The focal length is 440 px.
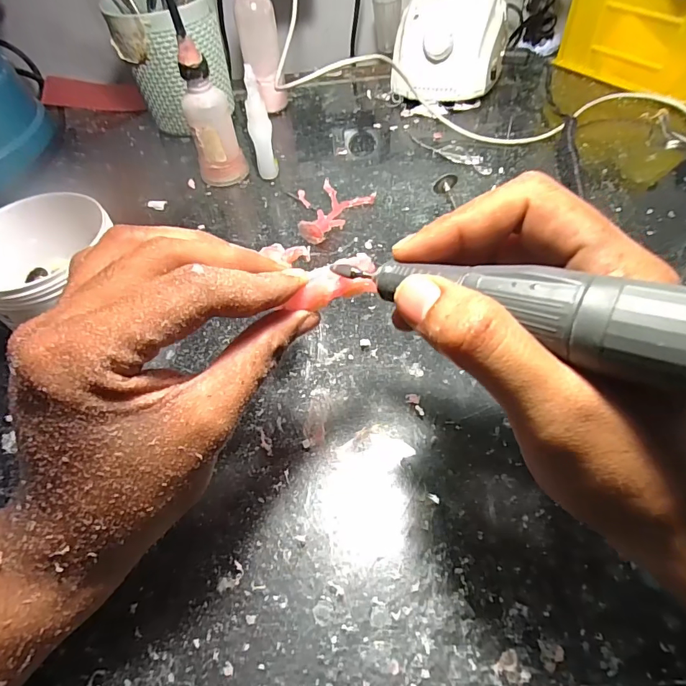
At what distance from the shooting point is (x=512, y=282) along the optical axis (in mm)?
132

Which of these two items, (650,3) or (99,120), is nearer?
(650,3)

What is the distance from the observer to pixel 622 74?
1.486 ft

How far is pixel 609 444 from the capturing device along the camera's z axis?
4.80 inches

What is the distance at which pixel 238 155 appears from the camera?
39.2cm

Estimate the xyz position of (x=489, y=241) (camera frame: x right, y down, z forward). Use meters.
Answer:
(0.049, -0.034, 0.148)

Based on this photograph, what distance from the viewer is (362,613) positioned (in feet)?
0.652

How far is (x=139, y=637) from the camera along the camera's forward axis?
0.198m

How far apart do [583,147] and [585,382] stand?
0.367 m

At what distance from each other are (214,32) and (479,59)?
0.817ft

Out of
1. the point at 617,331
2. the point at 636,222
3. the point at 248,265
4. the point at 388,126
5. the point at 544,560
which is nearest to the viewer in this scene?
the point at 617,331

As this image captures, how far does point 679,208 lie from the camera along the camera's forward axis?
343 mm

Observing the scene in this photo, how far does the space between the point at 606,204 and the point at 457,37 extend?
21.9cm

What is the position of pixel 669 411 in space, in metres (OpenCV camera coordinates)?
(0.091, 0.019, 0.123)

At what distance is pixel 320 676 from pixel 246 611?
0.042m

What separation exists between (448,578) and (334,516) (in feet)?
0.200

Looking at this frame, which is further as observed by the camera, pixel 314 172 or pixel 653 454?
pixel 314 172

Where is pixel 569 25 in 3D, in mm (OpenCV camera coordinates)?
(236, -331, 462)

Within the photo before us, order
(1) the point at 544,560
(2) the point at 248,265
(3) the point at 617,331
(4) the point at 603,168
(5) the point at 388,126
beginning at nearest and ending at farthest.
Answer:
(3) the point at 617,331, (2) the point at 248,265, (1) the point at 544,560, (4) the point at 603,168, (5) the point at 388,126

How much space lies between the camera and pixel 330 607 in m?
0.201

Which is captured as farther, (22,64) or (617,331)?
(22,64)

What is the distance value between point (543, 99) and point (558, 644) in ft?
1.549

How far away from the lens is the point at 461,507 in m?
0.223
